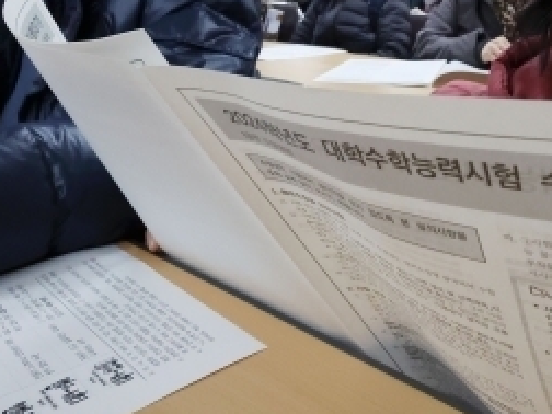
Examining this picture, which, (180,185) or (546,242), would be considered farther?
(180,185)

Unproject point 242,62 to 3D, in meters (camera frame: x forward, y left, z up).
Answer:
(0.75, 0.04, 0.17)

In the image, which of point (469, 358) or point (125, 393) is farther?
point (125, 393)

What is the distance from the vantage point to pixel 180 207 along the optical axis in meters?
0.49

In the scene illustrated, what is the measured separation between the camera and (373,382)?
1.34ft

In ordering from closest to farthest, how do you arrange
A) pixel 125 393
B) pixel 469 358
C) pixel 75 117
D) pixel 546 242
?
pixel 546 242, pixel 469 358, pixel 125 393, pixel 75 117

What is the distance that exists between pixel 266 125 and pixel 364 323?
0.52 ft

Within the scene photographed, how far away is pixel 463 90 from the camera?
97 centimetres

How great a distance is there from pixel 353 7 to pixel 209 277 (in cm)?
237

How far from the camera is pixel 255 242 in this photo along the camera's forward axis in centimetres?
44

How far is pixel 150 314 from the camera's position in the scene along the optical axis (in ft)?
1.62

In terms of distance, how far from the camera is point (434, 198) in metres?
0.27

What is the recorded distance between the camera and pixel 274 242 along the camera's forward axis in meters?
0.42

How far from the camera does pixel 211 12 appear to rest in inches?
29.8

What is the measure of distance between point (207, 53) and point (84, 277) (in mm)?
301

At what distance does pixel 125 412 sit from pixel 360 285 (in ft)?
0.50

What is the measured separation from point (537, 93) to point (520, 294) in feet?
1.58

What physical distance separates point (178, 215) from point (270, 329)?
0.11 meters

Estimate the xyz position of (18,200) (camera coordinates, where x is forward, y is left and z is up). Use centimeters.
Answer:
(55, 21, 1)

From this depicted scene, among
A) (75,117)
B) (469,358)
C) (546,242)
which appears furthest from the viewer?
(75,117)

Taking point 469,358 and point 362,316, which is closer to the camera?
point 469,358

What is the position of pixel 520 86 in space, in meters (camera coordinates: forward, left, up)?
(0.70, -0.28, 0.14)

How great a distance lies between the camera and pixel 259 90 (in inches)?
12.4
